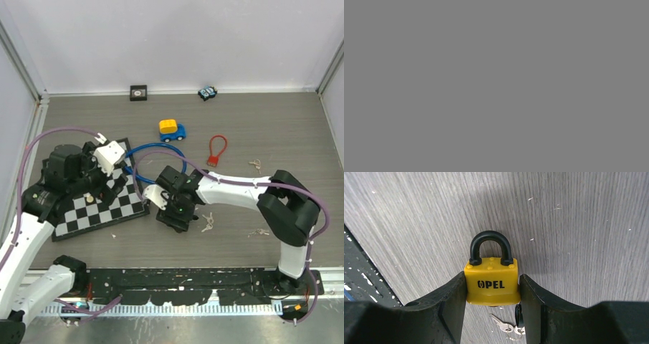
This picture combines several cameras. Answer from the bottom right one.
<question>right shift needed to reach the black-headed key seen at <518, 315>?</question>
<answer>yes</answer>
<question>Robot, is the yellow padlock seen at <492, 285> under 5 centimeters from your finger tips?</question>
<answer>yes</answer>
